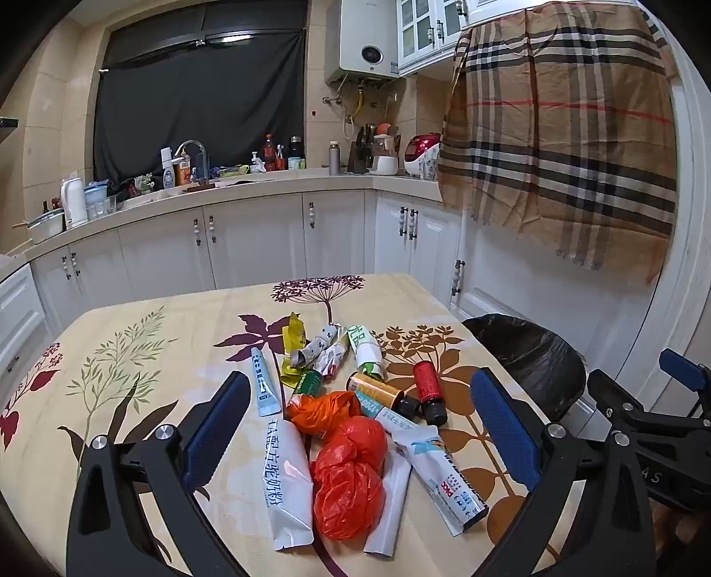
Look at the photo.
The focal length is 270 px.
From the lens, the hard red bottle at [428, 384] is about 24.4 cm away.
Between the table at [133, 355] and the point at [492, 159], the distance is 79.6 cm.
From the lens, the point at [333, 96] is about 137.0 cm away.
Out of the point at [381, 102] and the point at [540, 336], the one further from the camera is the point at [381, 102].
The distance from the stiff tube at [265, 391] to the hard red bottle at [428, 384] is 15.9 cm.
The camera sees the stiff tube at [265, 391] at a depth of 24.9 cm.
